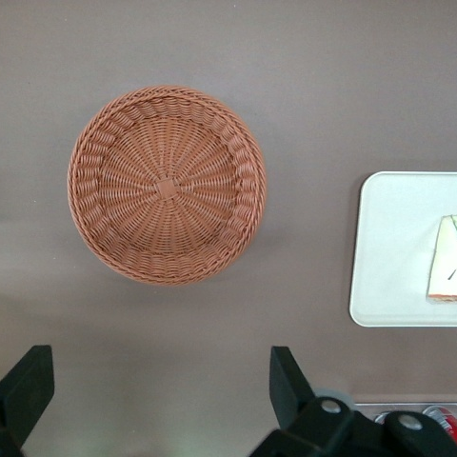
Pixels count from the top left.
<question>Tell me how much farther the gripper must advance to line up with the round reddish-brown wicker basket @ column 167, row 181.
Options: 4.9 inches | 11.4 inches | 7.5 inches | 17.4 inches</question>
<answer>17.4 inches</answer>
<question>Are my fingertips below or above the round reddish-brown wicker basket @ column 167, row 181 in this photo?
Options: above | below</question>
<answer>below</answer>
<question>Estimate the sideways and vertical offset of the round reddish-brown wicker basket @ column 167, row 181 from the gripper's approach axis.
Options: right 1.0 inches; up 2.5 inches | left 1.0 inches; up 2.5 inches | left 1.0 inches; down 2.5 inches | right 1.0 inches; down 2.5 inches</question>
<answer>left 1.0 inches; up 2.5 inches</answer>
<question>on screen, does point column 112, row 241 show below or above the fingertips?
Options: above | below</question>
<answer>above</answer>
